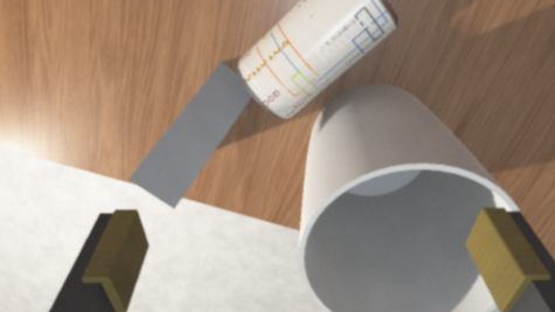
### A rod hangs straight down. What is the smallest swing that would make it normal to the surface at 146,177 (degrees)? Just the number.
51

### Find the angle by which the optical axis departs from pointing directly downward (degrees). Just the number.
26

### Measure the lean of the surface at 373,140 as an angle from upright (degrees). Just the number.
0

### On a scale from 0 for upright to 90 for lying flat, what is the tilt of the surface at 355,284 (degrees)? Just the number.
0

